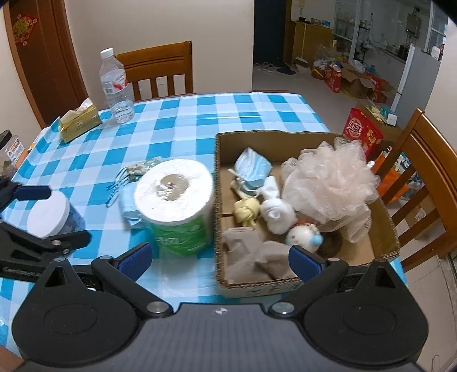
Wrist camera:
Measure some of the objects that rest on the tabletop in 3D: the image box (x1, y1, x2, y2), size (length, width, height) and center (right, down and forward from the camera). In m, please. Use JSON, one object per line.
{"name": "toilet paper roll", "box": [134, 159, 214, 255], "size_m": [0.097, 0.096, 0.101], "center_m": [-0.067, 0.036, 0.287]}

